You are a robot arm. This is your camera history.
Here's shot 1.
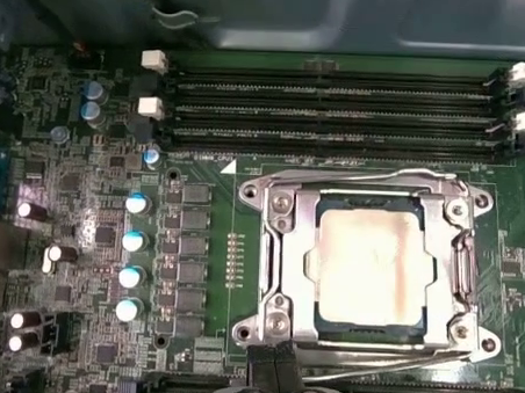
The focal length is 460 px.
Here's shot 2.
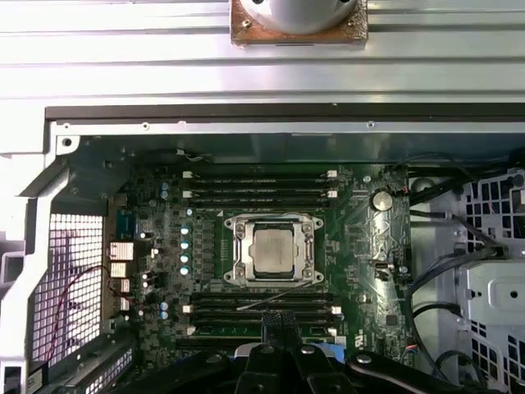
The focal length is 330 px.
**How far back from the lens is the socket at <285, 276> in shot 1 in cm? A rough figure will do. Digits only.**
18

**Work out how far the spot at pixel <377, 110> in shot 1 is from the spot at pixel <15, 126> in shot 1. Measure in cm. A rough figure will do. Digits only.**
15

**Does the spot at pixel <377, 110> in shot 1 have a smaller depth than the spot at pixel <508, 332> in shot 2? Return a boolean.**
True

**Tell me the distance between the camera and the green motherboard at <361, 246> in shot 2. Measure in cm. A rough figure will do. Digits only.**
34

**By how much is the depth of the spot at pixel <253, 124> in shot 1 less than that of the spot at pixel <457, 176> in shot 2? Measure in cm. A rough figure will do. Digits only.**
16

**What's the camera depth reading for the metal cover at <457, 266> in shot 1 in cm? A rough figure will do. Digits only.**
18

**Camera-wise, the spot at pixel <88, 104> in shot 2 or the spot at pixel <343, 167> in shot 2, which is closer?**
spot at pixel <88, 104> in shot 2

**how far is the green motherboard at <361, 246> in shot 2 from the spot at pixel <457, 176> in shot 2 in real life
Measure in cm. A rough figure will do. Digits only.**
13

